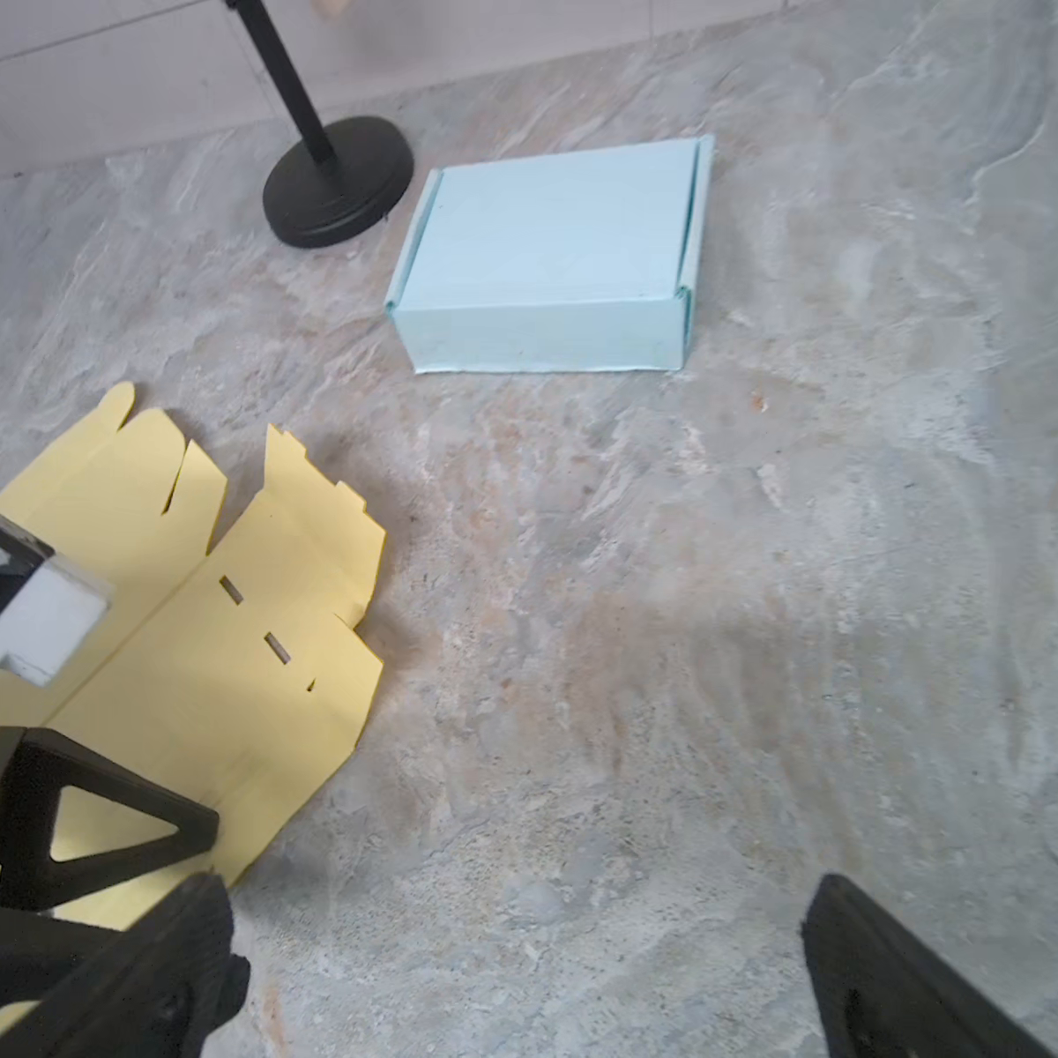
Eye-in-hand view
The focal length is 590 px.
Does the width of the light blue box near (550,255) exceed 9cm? Yes.
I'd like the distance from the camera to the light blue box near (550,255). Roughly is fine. Looks like 30cm.
